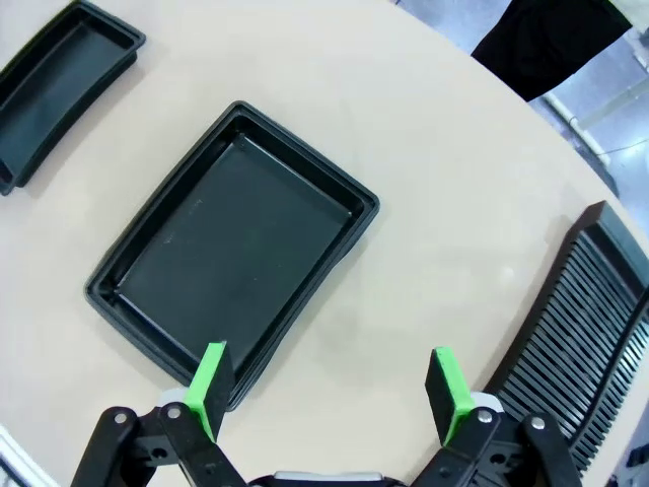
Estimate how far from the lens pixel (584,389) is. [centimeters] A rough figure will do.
That's 27 cm.
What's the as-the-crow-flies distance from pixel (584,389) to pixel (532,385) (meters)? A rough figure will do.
The distance is about 0.08 m.
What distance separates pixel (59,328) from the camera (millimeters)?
Somewhere near 242 mm.
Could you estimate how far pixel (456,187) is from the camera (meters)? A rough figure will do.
0.31 m, roughly.
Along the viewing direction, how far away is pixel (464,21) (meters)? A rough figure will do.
Pixel (464,21) sits about 1.46 m away.
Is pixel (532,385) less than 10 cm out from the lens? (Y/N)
N
